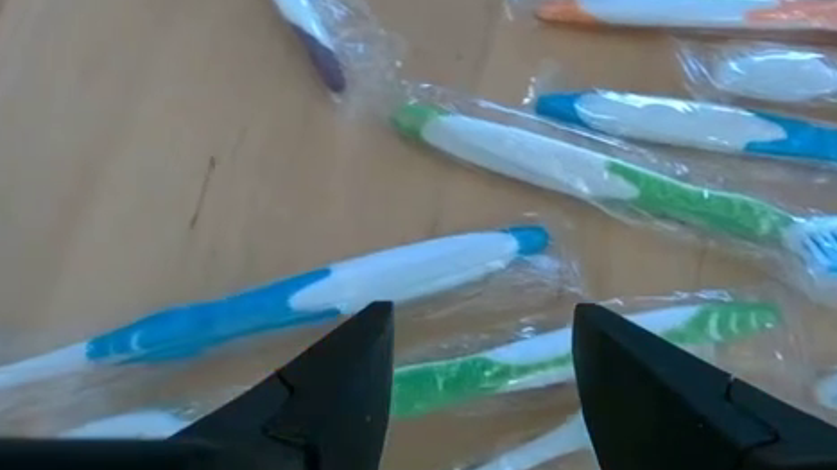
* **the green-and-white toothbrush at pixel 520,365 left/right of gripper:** right
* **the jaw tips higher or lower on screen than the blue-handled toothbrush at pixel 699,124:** lower
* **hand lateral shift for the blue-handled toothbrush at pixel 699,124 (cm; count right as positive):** 7
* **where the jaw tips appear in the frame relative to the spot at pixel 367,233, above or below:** below
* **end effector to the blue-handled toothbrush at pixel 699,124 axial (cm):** 7
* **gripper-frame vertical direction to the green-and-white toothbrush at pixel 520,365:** down
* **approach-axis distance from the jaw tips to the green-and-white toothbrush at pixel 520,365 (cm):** 3
